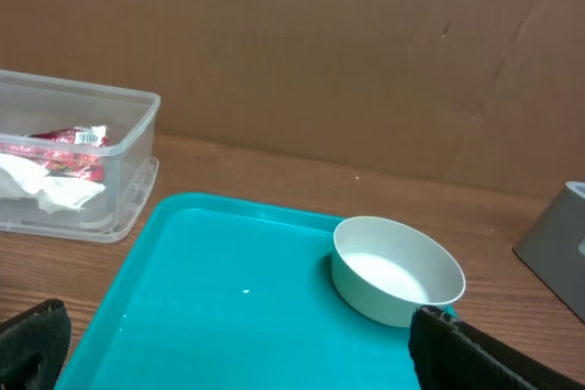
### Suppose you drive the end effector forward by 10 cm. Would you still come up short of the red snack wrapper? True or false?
true

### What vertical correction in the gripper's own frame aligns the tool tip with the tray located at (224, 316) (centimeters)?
15.2 down

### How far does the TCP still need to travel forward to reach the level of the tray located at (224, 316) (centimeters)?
15.2

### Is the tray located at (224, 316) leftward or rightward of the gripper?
left

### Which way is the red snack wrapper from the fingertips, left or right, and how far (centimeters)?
15.6 left

